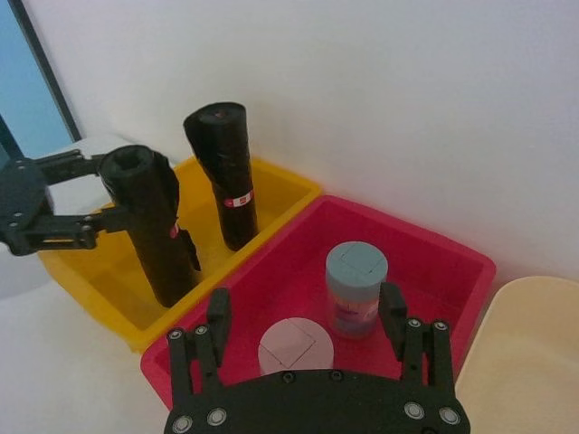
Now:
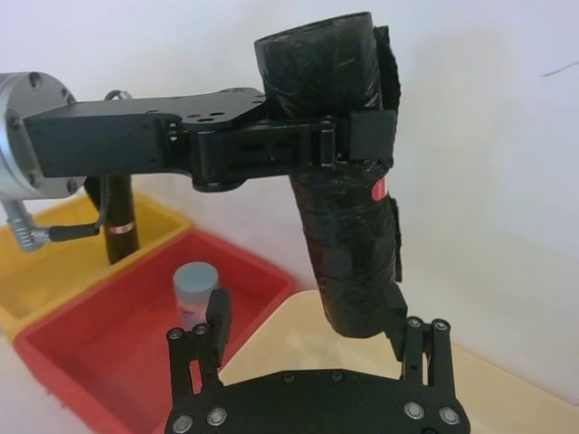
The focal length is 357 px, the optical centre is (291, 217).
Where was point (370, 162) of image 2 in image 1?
moved
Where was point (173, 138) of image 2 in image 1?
moved
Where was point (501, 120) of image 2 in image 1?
out of view
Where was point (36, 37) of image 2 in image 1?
out of view
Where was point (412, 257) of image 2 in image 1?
out of view
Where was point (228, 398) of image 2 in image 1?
on the gripper
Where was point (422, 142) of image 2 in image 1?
out of view
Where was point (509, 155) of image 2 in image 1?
out of view
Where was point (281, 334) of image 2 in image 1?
[482, 340]
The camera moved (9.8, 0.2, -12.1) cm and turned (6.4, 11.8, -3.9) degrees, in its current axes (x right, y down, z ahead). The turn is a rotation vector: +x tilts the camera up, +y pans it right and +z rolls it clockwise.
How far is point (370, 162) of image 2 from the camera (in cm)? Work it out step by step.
Same point in image 1: it moved, so can't triangulate
Depth ≈ 14.1 cm
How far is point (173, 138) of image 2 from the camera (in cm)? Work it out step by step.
Same point in image 1: it moved, so can't triangulate
Depth ≈ 13.6 cm
